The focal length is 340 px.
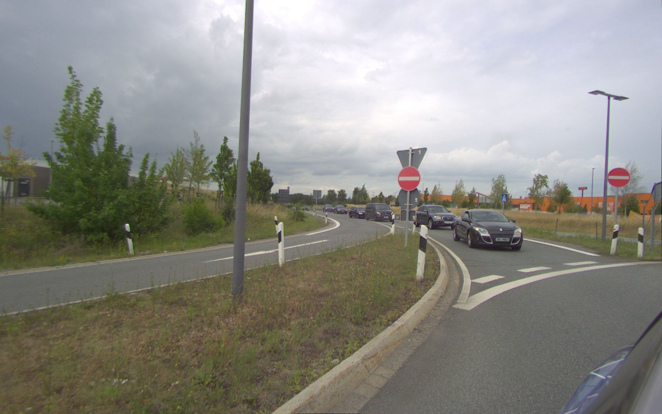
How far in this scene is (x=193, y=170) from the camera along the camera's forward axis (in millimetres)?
26257

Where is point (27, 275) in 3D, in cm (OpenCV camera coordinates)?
(-696, 162, 796)

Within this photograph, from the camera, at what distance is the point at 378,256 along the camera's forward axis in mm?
8021

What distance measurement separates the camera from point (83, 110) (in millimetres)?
15569

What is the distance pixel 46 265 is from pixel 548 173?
51.0 metres

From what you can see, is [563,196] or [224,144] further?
[563,196]

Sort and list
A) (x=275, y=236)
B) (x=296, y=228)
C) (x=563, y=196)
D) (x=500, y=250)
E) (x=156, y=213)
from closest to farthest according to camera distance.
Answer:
(x=500, y=250), (x=156, y=213), (x=275, y=236), (x=296, y=228), (x=563, y=196)

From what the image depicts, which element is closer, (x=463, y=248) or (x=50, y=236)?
(x=463, y=248)

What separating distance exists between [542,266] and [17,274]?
502 inches

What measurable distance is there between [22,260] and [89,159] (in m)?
4.92

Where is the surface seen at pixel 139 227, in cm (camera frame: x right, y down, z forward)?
(-801, 99, 1462)

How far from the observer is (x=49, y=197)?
1358 cm

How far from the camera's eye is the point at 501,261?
9142 millimetres

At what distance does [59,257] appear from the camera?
36.9 feet

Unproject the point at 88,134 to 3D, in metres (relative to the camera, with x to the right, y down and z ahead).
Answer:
(-10.21, -2.83, 14.70)

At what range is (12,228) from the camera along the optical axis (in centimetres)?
1254

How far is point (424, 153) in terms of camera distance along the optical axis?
1051 cm

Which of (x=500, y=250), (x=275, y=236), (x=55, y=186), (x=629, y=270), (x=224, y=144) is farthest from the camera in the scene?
(x=224, y=144)

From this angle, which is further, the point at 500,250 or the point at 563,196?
the point at 563,196

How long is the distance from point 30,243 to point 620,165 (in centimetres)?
2185

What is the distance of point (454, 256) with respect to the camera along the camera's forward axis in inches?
384

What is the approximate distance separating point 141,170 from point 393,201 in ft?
38.0

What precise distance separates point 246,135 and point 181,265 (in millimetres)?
5492
